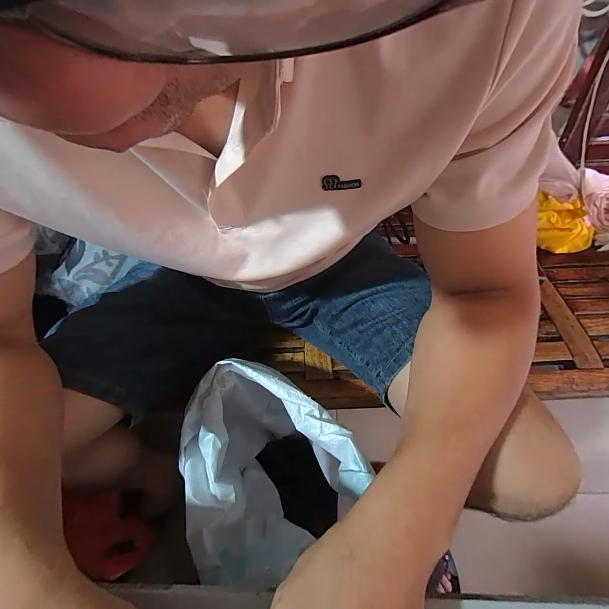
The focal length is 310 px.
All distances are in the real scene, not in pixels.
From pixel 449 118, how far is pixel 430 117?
1.1 cm

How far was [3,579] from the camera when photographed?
0.533 feet

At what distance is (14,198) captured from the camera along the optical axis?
0.689ft

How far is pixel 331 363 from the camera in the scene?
54.9 cm

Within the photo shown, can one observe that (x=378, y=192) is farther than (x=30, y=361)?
No

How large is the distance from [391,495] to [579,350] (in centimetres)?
56.2

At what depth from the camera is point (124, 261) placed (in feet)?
1.731

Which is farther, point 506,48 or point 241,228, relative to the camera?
point 241,228

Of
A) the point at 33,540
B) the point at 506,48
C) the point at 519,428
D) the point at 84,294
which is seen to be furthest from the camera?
the point at 84,294

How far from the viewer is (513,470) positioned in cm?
25.7

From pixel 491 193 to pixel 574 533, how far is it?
0.898 meters

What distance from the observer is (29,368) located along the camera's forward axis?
0.894ft

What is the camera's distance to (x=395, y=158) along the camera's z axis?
213mm

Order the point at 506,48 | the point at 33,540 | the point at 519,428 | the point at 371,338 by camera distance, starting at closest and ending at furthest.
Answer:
the point at 506,48
the point at 33,540
the point at 519,428
the point at 371,338

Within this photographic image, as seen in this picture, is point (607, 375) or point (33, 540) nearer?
point (33, 540)

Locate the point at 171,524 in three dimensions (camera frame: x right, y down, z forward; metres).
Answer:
(-0.273, 0.452, 0.635)

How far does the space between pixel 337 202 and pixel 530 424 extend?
0.248 metres

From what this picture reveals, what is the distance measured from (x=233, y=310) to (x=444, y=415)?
0.339 m

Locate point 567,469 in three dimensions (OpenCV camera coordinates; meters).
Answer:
(0.220, 0.137, 0.258)

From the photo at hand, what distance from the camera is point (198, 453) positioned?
1.483ft

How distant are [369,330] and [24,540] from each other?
13.30 inches

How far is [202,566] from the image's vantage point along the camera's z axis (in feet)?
1.216

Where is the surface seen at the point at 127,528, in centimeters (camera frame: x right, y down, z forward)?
(-32.7, 41.5, 57.3)
